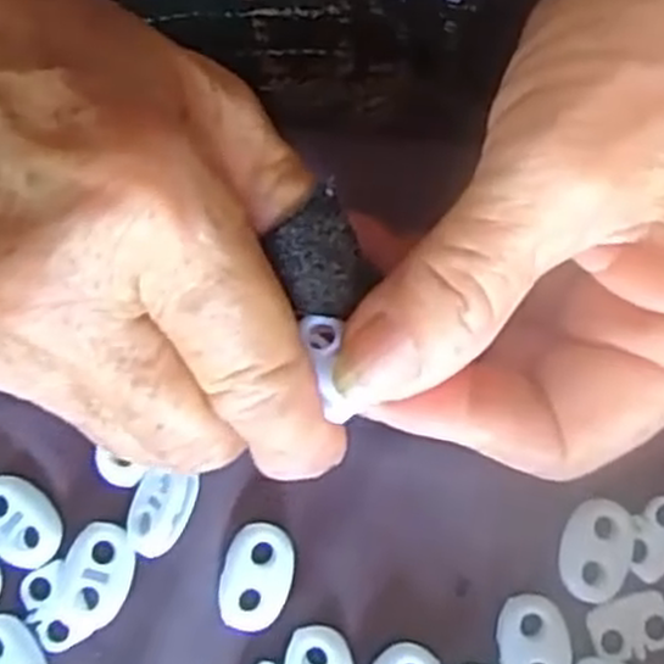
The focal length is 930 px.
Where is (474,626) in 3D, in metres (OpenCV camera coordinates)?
(0.032, 0.065, 0.216)

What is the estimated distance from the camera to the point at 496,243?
16.2cm

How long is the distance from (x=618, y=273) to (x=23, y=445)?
0.140 metres

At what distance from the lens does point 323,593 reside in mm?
215

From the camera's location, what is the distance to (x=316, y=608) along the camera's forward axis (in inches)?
8.45

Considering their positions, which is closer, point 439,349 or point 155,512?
point 439,349

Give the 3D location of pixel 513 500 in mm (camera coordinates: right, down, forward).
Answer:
(42, 38, 222)

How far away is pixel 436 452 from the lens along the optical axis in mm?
224

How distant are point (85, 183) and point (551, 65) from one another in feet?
0.271

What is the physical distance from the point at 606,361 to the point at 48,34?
11.7cm

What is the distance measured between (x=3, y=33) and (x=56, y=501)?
0.110m

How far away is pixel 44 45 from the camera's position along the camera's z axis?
0.157 meters

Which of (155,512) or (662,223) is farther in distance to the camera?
(155,512)

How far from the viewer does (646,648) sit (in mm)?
214

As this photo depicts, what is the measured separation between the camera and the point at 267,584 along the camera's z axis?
21.3cm

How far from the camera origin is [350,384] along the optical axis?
17.3cm

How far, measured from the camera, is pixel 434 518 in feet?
0.725

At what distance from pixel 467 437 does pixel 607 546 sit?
5.6cm

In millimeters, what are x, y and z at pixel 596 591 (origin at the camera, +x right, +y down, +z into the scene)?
(58, 56, 211)

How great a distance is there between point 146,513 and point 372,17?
0.143 m
